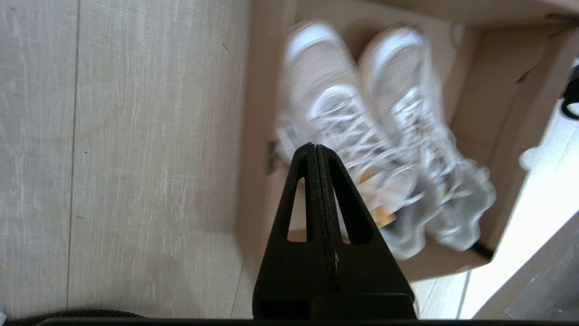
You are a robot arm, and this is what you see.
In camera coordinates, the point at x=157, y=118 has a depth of 12.2 inches.
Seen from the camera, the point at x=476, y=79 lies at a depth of 14.1 inches.
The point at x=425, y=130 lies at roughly 11.6 inches from the camera.
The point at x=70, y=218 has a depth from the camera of 12.4 inches.
